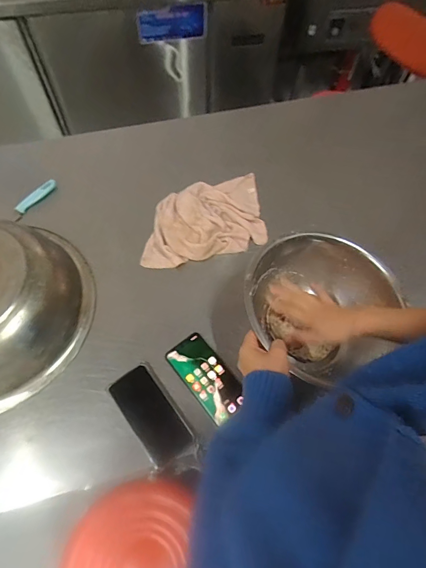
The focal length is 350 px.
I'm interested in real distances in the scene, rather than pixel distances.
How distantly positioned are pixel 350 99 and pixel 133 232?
81.4 centimetres

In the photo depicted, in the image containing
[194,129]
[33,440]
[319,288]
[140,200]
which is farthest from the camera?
[140,200]

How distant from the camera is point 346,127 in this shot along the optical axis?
1.226 metres

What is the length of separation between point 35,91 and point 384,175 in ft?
4.967

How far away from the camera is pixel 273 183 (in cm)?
141.7

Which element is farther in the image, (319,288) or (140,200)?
(140,200)

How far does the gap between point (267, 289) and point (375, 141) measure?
1.019m

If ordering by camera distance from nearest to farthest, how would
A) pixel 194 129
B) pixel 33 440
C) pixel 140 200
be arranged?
pixel 33 440 < pixel 194 129 < pixel 140 200

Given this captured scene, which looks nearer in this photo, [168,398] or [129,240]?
[168,398]

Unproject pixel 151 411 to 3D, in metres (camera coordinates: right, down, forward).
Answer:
(-0.102, 0.212, 0.590)

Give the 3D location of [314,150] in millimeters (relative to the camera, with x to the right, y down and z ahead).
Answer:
(376, -494, 1310)

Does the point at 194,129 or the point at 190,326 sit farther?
the point at 194,129

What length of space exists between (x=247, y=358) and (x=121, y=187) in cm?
75.5

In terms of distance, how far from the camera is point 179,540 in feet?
2.268

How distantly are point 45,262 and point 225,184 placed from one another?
16.68 inches

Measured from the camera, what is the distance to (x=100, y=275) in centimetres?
70.7

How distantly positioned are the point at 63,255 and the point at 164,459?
41.4cm

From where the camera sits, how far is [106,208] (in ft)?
3.553

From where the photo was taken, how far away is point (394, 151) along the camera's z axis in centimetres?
137.4

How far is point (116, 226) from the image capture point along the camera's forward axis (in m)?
1.128

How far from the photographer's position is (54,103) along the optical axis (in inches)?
62.54

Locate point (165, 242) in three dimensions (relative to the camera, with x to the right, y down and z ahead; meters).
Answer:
(-0.097, -0.085, 0.731)

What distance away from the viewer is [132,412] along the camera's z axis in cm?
58.6
